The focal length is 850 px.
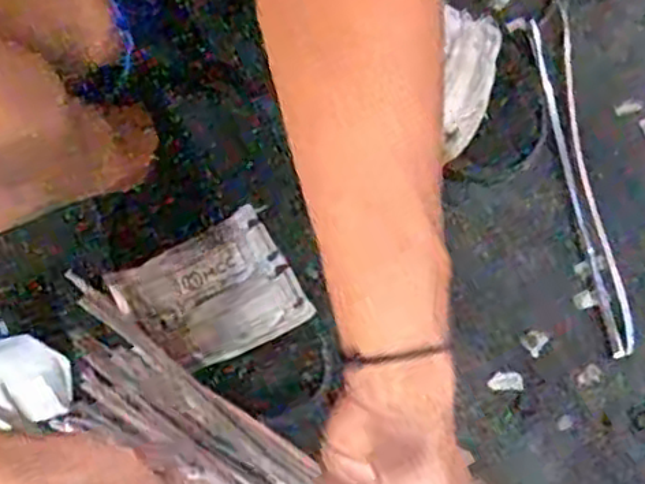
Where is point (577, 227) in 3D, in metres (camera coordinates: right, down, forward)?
(0.174, -0.010, 0.581)

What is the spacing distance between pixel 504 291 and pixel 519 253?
2.9 centimetres

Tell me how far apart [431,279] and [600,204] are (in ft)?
0.82

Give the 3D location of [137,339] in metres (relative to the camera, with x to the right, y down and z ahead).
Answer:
(-0.112, 0.059, 0.516)

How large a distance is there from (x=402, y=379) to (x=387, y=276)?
4.6 cm

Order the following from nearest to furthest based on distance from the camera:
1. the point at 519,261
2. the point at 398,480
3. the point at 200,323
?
the point at 398,480
the point at 200,323
the point at 519,261

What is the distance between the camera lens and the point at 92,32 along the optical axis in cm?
41.5

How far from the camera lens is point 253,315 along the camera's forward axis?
1.728 ft

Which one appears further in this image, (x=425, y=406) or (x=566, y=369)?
(x=566, y=369)

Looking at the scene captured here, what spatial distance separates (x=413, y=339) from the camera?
1.256ft

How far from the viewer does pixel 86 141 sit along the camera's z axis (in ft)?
1.48

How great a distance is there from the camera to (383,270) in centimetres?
38.3

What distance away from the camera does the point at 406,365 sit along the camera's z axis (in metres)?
0.38

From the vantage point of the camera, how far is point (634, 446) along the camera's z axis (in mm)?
539

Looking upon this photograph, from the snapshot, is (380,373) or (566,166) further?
(566,166)

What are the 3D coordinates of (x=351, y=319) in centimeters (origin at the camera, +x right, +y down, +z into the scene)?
(1.4, 3.6, 39.5)

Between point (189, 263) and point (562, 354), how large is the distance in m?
0.25

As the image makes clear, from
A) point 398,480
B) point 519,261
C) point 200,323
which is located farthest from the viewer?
point 519,261

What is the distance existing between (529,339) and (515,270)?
0.162 feet

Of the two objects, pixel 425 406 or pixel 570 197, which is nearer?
pixel 425 406

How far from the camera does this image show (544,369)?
0.56 meters

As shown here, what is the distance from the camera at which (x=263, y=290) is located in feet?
1.73

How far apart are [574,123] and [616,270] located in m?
0.11
